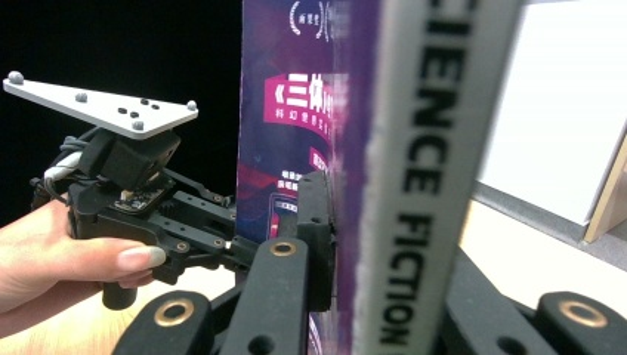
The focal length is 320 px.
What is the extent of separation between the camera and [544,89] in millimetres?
1252

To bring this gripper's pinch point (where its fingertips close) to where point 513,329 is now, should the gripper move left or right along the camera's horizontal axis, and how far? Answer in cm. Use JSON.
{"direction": "right", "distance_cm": 2.4}

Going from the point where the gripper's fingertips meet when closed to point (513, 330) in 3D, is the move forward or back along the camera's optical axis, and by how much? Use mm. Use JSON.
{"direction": "back", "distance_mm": 61}

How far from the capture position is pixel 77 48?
88.9cm

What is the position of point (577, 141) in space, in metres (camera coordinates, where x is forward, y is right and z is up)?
(1.204, 1.001, 0.137)

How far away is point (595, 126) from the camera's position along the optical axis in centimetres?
114.6

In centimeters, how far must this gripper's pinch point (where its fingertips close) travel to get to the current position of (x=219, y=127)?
122.8

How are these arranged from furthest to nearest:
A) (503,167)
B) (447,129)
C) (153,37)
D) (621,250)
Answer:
1. (503,167)
2. (621,250)
3. (153,37)
4. (447,129)

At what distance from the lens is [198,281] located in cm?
36.2

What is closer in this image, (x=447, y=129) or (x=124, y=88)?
(x=447, y=129)

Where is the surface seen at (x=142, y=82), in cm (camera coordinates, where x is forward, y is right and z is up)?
(102.8, -54.6, 30.7)

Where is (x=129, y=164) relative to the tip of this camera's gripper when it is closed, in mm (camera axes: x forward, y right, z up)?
(72, -114, 14)

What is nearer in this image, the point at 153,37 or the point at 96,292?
the point at 96,292

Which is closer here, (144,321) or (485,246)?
(144,321)

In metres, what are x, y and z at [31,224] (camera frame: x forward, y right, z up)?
(0.194, -0.171, -0.028)

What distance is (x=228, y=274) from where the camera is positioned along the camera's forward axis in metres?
0.371

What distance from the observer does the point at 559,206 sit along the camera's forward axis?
131.4cm

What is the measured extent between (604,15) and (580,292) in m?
1.195

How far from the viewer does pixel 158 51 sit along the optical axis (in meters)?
1.018

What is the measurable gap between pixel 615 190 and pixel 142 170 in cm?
155.7

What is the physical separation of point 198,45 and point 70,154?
3.364ft

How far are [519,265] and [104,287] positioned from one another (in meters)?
0.409

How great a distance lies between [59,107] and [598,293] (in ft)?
1.554

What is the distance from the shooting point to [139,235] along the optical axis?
0.184 metres

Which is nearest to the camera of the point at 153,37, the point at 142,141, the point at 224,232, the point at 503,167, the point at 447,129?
the point at 447,129

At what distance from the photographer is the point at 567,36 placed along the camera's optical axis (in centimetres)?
114.6

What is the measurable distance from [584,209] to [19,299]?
1.615 meters
